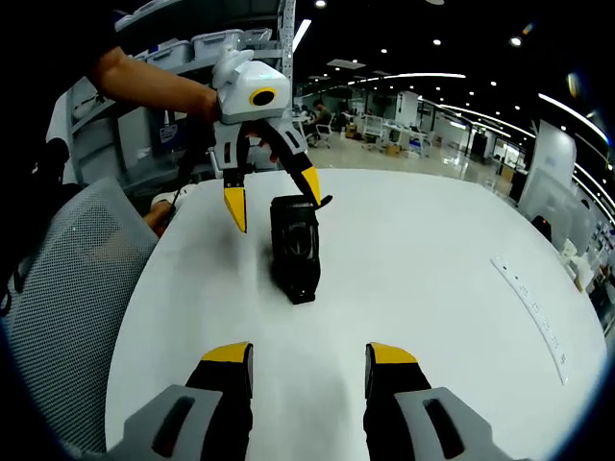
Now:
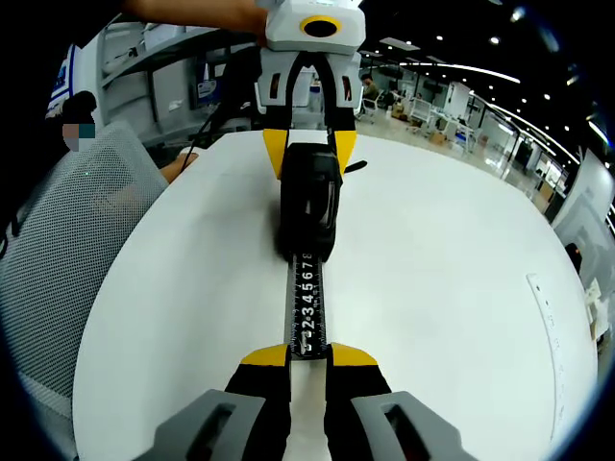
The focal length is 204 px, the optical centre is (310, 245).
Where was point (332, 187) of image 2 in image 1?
[312, 229]
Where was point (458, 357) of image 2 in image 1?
[444, 337]
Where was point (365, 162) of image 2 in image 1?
[331, 196]
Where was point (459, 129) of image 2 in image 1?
[413, 136]
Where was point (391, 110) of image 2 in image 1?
[345, 131]
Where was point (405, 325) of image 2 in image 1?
[392, 321]
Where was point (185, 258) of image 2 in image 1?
[195, 303]
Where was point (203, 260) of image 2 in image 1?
[212, 303]
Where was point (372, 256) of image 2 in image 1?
[353, 275]
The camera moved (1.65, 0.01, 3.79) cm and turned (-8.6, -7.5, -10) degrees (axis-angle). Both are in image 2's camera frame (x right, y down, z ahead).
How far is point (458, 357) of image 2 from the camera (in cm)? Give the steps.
Match in image 1: (444, 337)
Lens distortion: too large to triangulate
Estimated depth ≈ 11.9 cm
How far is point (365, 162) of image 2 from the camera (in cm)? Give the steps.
Match in image 1: (331, 196)
Lens distortion: too large to triangulate
Estimated depth ≈ 33.0 cm
